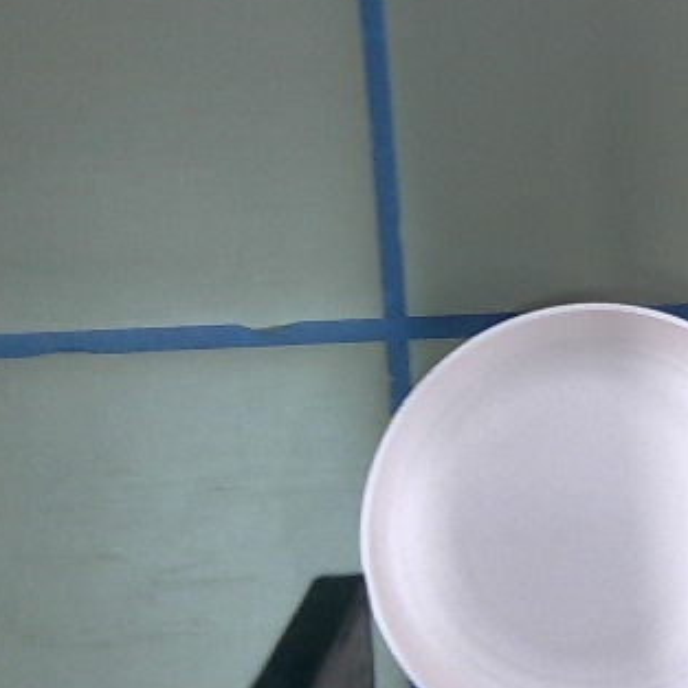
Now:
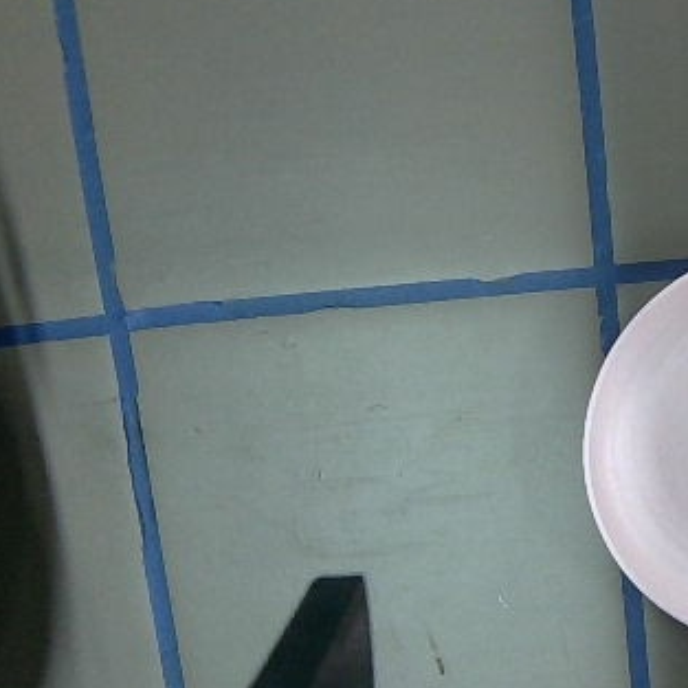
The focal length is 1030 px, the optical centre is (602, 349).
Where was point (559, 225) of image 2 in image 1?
[346, 270]
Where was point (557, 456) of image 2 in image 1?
[334, 534]
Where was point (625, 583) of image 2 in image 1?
[411, 685]
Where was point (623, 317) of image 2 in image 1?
[414, 377]
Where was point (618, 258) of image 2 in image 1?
[412, 309]
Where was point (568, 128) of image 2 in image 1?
[360, 161]
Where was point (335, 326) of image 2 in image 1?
[72, 375]
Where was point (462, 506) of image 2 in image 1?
[219, 591]
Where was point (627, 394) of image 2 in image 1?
[416, 466]
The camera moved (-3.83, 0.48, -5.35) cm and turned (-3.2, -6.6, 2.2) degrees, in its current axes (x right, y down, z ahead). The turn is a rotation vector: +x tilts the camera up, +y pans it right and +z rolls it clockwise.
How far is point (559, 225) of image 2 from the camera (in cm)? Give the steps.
In image 1: (346, 270)
Lens distortion: small
With the camera's turn undone = (346, 270) rotated by (3.2, 6.6, -2.2) degrees = (464, 222)
Shift in x = 464 − 559 = -95 px
Pixels from centre = 464 − 602 = -138 px
Depth = (focal length × move right − pixels from centre × move ahead) / shift = (1030 × (-3.83) − (-138) × (-5.35)) / (-95) = (-3944.9 − 738.3) / (-95) = -4683.2 / (-95) = 49.3 cm
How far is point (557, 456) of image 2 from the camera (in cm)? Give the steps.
In image 1: (334, 534)
Lens distortion: small
With the camera's turn undone = (334, 534) rotated by (3.2, 6.6, -2.2) degrees = (465, 479)
Shift in x = 465 − 557 = -92 px
Pixels from centre = 465 − 602 = -137 px
Depth = (focal length × move right − pixels from centre × move ahead) / shift = (1030 × (-3.83) − (-137) × (-5.35)) / (-92) = (-3944.9 − 732.95) / (-92) = -4677.85 / (-92) = 50.8 cm
